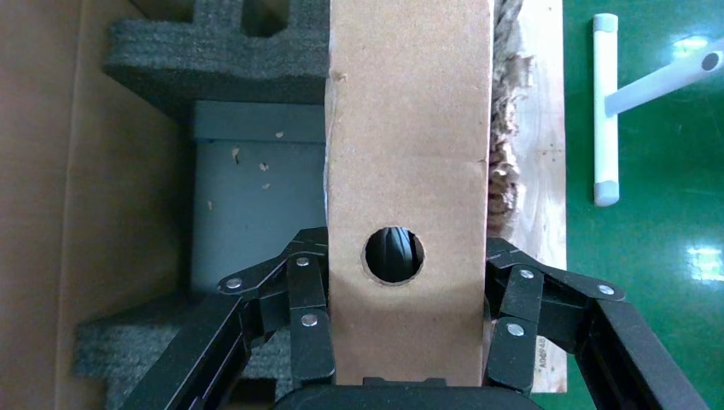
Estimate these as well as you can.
How far is the box @ (410, 128) from me, looking through this camera?

11.3 centimetres

In this picture, how far from the camera is point (645, 159)?

37.7 centimetres

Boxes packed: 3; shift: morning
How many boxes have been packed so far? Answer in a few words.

3 boxes

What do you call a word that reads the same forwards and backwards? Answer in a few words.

A palindrome

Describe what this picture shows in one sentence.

A black gripper holds a piece of brown cardboard with a round hole in it, above an open cardboard box with dark foam padding, with a green floor at the right.

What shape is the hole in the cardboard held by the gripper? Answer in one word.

Round

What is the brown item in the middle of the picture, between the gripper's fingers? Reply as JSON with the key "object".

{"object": "piece of cardboard"}

Could you tell me how far apart point (28, 42) and the box @ (410, 128) really are?

28.8 centimetres

What is the range offset of point (460, 324) behind point (514, 360)?

3.9 centimetres

